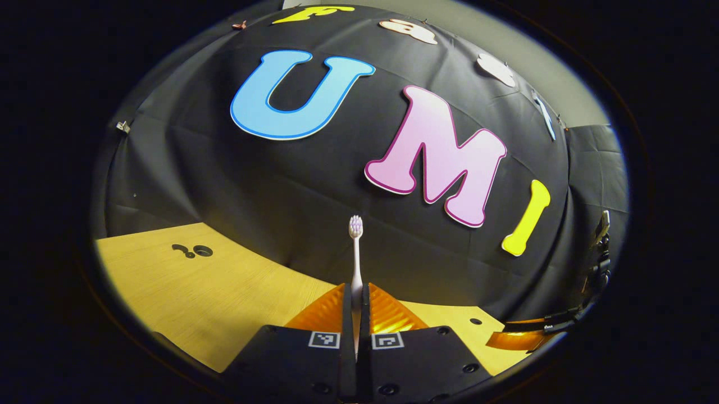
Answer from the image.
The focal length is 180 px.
<question>Which is farther out, the spot at [426, 233] or the spot at [342, 323]?</question>
<answer>the spot at [426, 233]</answer>
<question>Which is farther out, the spot at [314, 82] or the spot at [218, 239]?</question>
<answer>the spot at [218, 239]</answer>
<question>Which is farther out, the spot at [373, 94] or the spot at [292, 262]?</question>
<answer>the spot at [292, 262]</answer>
<question>Roughly how far is the spot at [342, 323] from the spot at [314, 82] in the actual scene (centimetres)?</question>
<answer>around 46.7 centimeters</answer>
<question>Find the depth of the spot at [250, 130]. Use centimetres.</question>
<answer>around 32.4 centimeters</answer>
<question>Find the distance between the spot at [218, 239] and the spot at [426, 233]. Use centimetres.</question>
<answer>around 56.8 centimeters</answer>
